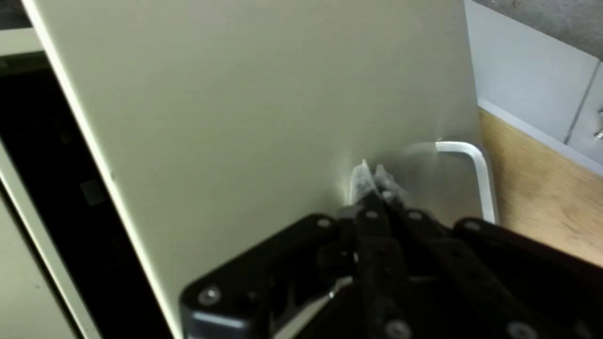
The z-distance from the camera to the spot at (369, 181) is 0.164 meters.
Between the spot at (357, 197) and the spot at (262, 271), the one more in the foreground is the spot at (262, 271).
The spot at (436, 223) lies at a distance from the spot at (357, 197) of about 0.042 meters.
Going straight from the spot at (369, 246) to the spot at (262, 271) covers 0.033 meters.
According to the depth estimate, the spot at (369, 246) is 0.104 meters from the camera.
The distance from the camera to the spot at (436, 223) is 0.127 meters.
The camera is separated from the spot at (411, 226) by 0.123 meters.
